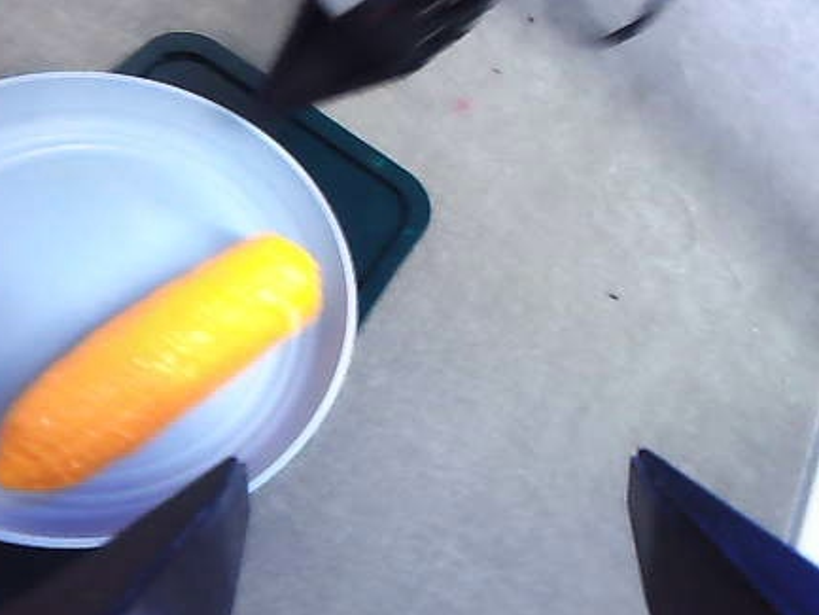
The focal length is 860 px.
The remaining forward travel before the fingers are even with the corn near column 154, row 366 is 18.6 cm.
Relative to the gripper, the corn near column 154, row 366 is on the left.
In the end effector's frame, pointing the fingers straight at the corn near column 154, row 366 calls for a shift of 10.9 cm to the left and 7.6 cm down.
